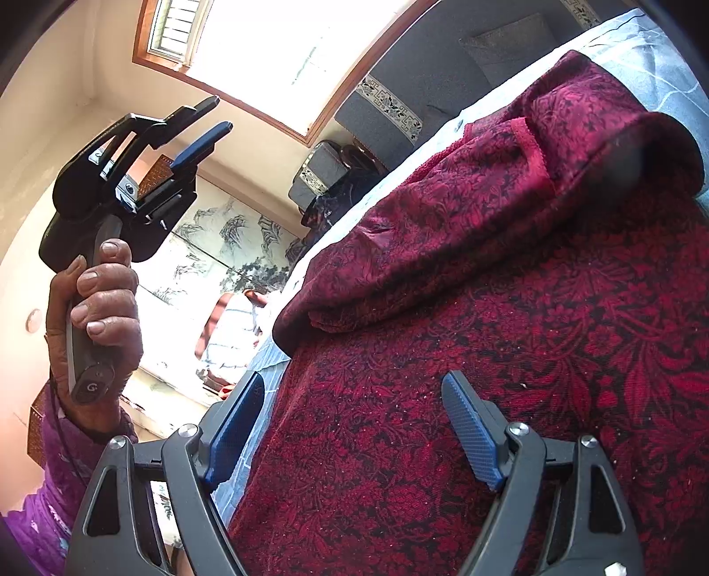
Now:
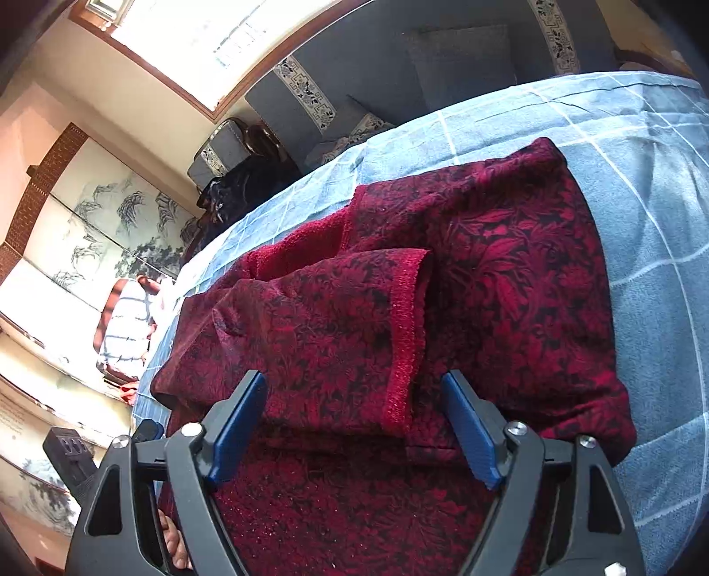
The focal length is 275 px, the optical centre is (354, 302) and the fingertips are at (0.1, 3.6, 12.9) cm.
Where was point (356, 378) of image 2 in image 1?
[505, 181]
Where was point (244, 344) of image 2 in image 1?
[392, 232]
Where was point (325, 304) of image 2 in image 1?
[466, 160]
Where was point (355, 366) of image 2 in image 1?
[501, 176]
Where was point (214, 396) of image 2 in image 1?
[362, 282]
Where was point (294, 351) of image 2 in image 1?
[449, 194]
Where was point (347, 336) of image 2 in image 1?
[489, 167]
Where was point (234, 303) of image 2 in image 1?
[378, 213]
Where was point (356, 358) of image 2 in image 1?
[500, 173]
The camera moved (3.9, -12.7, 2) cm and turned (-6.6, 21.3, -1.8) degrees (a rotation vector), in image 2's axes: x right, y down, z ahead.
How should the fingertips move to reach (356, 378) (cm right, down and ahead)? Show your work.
Same point in image 1: (505, 181)
Lens distortion: too large to triangulate
Depth ≈ 12.9 cm
Right of the camera = (x - centre x) × depth / focal length = (356 - 354) × 12.9 / 275 = 0.1 cm
Down from the camera = (y - centre y) × depth / focal length = (378 - 302) × 12.9 / 275 = 3.6 cm
From the fingertips = (right, down, depth) - fingertips = (0.1, 3.6, 12.9) - (0.1, 3.6, 12.9) = (0.0, 0.0, 0.0) cm
Would closing now pinch that exact spot? yes
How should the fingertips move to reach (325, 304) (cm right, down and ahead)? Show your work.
Same point in image 1: (466, 160)
Lens distortion: too large to triangulate
Depth ≈ 15.6 cm
Right of the camera = (x - centre x) × depth / focal length = (325 - 354) × 15.6 / 275 = -1.6 cm
Down from the camera = (y - centre y) × depth / focal length = (304 - 302) × 15.6 / 275 = 0.1 cm
From the fingertips = (right, down, depth) - fingertips = (-1.6, 0.1, 15.6) - (0.1, 3.6, 12.9) = (-1.7, -3.5, 2.7) cm
Would closing now pinch that exact spot? no
